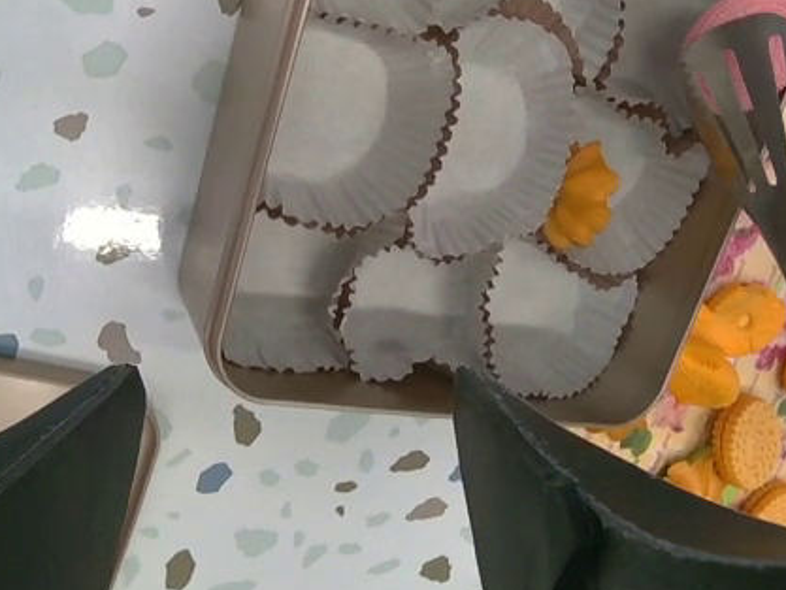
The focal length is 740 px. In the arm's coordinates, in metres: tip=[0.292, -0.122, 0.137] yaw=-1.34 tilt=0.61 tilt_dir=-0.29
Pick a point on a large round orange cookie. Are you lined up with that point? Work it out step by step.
Large round orange cookie: at (749, 432)
Going straight down, the gripper lands at: (219, 262)
Gap right in the picture ~ 0.273 m
Gap up in the picture ~ -0.131 m
Picture right, in the arm's axes = (cos(yaw), sin(yaw)) = (cos(-1.34), sin(-1.34)) = (0.229, -0.973)
Picture up, in the arm's axes = (-sin(yaw), cos(yaw)) = (0.973, 0.229)
Move = gap right * picture right + gap up * picture up = 0.273 * (0.229, -0.973) + (-0.131) * (0.973, 0.229) = (-0.065, -0.296) m
Goal = tip + move = (0.292, -0.122) + (-0.065, -0.296) = (0.227, -0.418) m
Length of the move = sqrt((-0.065)**2 + (-0.296)**2) = 0.303 m
Lined up (within 0.02 m)? 0.303 >= 0.02, so no
